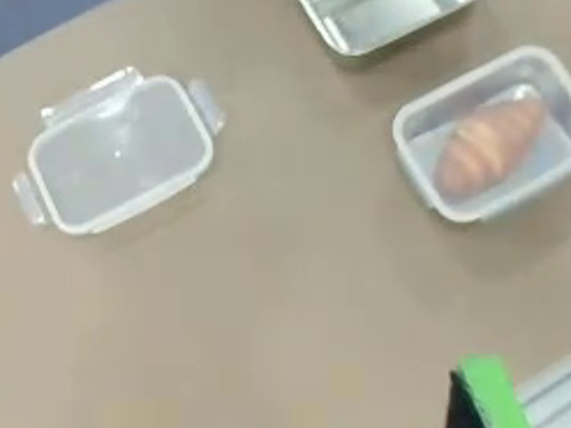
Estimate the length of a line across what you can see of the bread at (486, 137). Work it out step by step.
Physical size ≈ 7.2 cm
Edge pixels: (474, 112), (506, 176)
Size in the image = √((506 - 474)² + (176 - 112)²) = 72 px
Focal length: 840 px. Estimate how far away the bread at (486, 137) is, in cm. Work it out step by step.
Depth = focal length · physical size / size in the image = 840 · 7.2 / 72 = 84.0 cm
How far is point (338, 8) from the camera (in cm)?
92.6
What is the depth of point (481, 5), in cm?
90.2
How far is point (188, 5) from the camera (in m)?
0.957
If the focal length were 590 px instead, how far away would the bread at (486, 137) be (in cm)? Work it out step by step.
Depth = focal length · physical size / size in the image = 590 · 7.2 / 72 = 59.0 cm
